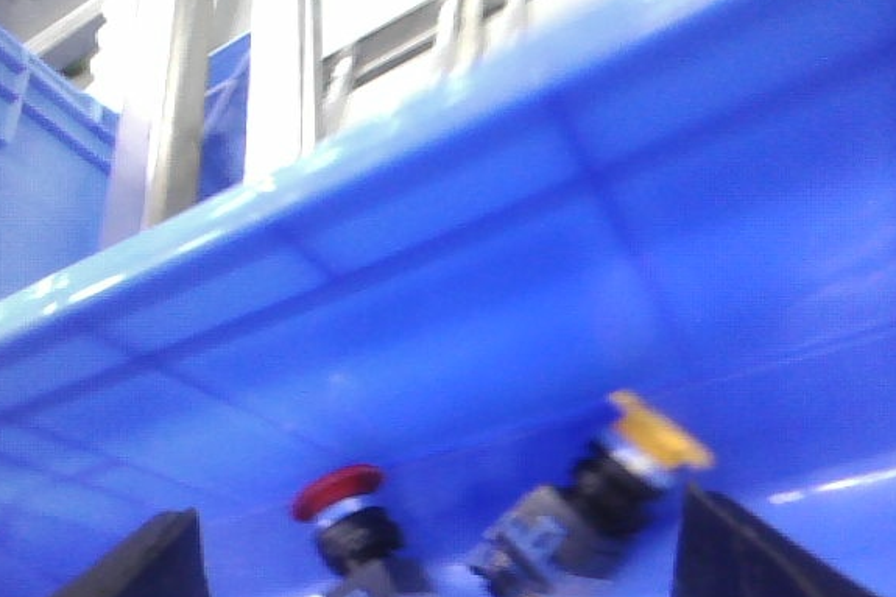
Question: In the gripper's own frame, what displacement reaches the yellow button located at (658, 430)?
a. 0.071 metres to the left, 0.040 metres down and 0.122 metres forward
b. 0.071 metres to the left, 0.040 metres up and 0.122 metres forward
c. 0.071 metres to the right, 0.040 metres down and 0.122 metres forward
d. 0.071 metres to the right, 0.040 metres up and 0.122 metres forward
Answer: c

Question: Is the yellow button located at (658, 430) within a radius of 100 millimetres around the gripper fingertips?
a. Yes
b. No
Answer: b

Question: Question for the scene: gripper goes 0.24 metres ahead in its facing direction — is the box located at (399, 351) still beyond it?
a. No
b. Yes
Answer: a

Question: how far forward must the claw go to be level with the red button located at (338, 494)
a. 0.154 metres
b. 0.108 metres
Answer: a

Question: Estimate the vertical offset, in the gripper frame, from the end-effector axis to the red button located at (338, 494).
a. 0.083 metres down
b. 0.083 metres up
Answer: a

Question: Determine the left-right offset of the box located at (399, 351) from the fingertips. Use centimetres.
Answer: 1.2 centimetres to the left

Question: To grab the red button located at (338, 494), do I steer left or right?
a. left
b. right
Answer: a

